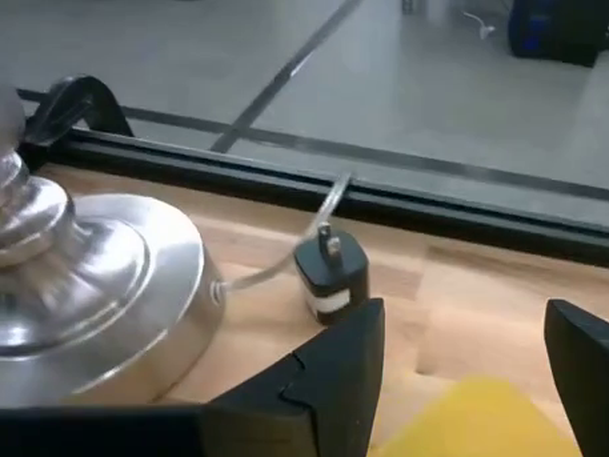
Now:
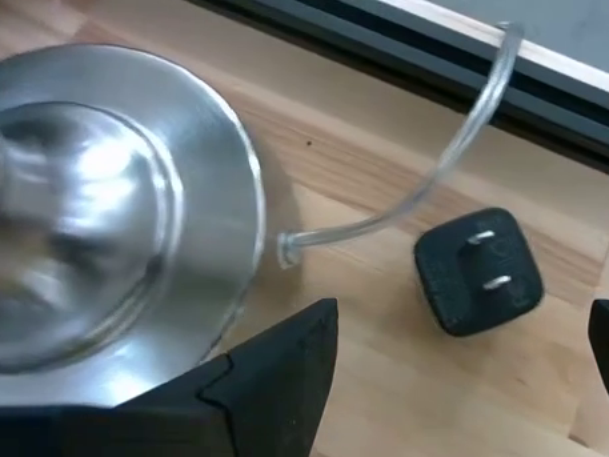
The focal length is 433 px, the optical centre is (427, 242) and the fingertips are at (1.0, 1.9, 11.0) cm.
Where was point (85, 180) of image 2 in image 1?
[106, 247]
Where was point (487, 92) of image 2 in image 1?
[331, 195]
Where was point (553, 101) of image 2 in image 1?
[372, 193]
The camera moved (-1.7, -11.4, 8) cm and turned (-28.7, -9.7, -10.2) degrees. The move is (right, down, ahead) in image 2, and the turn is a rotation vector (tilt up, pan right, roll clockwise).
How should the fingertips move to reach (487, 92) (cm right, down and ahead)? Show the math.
In image 1: (331, 195)
Lens distortion: small
Corrected for the turn = (331, 195) rotated by (28.7, 9.7, 10.2) degrees = (428, -69)
Parallax in y = -69 - 92 = -161 px
Pixels from centre = -69 - 242 = -311 px
Depth = (focal length × move down - pixels from centre × move ahead) / parallax = (433 × (-11.4) - (-311) × 8) / (-161) = (-4936.2 - (-2488)) / (-161) = -2448.2 / (-161) = 15.2 cm
Right of the camera = (x - centre x) × depth / focal length = (487 - 427) × 15.2 / 433 = 2.1 cm
Down from the camera = (y - centre y) × depth / focal length = (92 - 242) × 15.2 / 433 = -5.3 cm
From the fingertips = (right, down, depth) - fingertips = (2.1, -5.3, 15.2) - (1.0, 1.9, 11.0) = (1.1, -7.2, 4.2) cm
Between the fingers? no
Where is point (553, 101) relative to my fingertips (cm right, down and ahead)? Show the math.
In image 1: (372, 193)
Lens distortion: small
Corrected for the turn = (372, 193) rotated by (28.7, 9.7, 10.2) degrees = (477, -66)
Parallax in y = -66 - 101 = -167 px
Pixels from centre = -66 - 242 = -308 px
Depth = (focal length × move down - pixels from centre × move ahead) / parallax = (433 × (-11.4) - (-308) × 8) / (-167) = (-4936.2 - (-2464)) / (-167) = -2472.2 / (-167) = 14.8 cm
Right of the camera = (x - centre x) × depth / focal length = (553 - 427) × 14.8 / 433 = 4.3 cm
Down from the camera = (y - centre y) × depth / focal length = (101 - 242) × 14.8 / 433 = -4.8 cm
From the fingertips = (right, down, depth) - fingertips = (4.3, -4.8, 14.8) - (1.0, 1.9, 11.0) = (3.3, -6.7, 3.8) cm
Between the fingers? no
